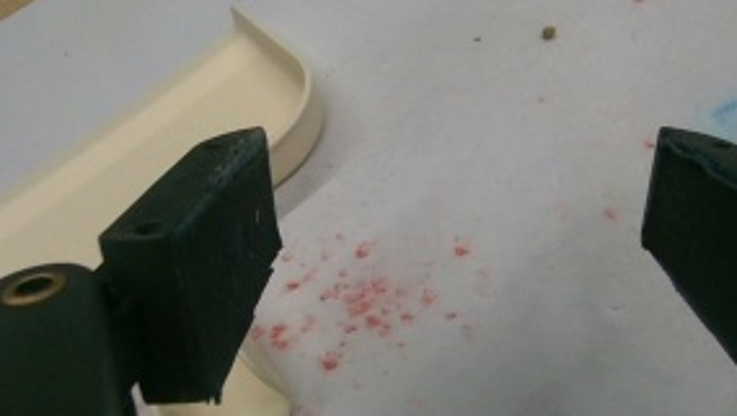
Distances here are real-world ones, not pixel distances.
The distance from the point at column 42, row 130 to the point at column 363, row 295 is 19.7 centimeters.
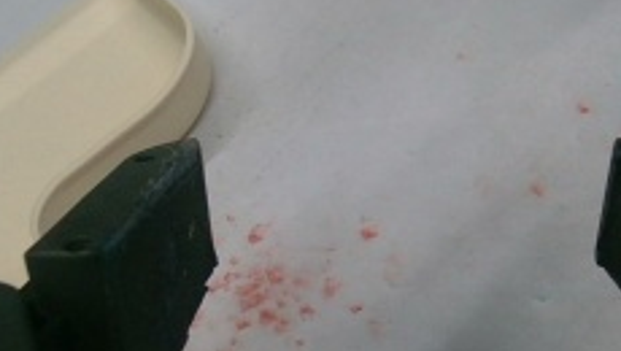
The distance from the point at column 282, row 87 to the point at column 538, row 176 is 8.7 centimeters.
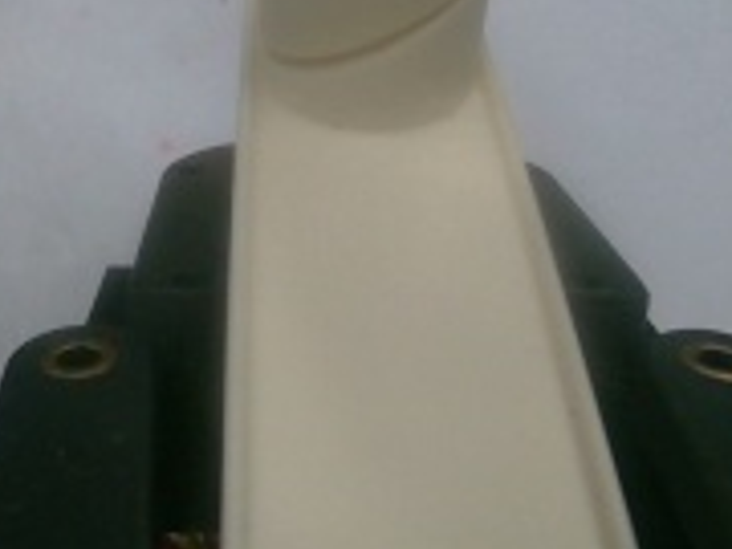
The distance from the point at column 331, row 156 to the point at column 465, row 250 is 1.7 centimeters.
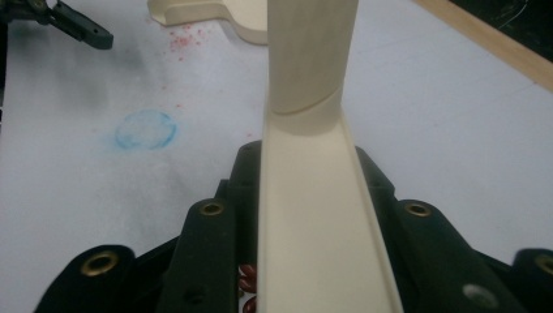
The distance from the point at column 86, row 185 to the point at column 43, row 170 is 3.8 centimeters.
